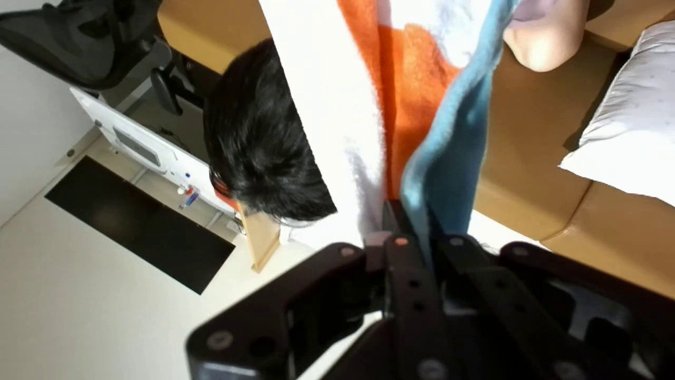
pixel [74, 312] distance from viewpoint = 2.30 m
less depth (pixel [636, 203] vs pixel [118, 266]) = pixel [636, 203]
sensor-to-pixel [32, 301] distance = 2.31 m
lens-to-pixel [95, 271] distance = 2.39 m
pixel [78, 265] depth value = 2.40 m
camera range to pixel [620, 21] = 0.86 m
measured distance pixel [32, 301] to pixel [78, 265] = 0.30 m
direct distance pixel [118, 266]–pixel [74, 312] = 0.34 m
